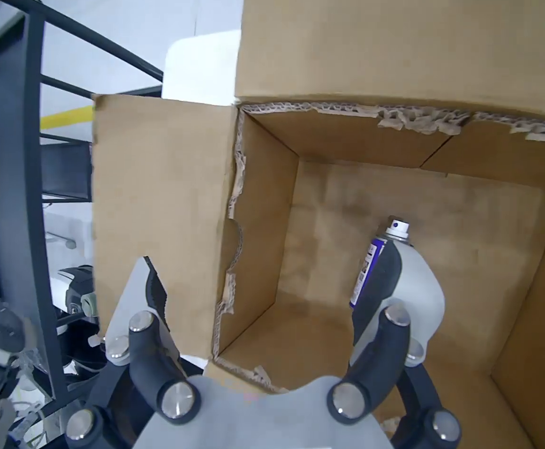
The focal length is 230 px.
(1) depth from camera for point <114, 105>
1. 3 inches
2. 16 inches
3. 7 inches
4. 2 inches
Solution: 3
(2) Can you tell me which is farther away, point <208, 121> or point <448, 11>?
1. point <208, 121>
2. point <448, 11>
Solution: 1
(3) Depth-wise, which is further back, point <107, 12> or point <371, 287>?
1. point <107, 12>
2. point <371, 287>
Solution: 1
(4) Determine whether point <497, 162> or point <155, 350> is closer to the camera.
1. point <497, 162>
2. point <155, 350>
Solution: 2
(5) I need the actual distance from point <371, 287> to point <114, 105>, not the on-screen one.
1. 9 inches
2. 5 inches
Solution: 1
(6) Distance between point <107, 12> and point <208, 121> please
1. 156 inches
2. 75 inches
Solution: 2
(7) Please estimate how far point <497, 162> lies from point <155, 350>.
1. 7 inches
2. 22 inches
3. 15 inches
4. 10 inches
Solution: 4
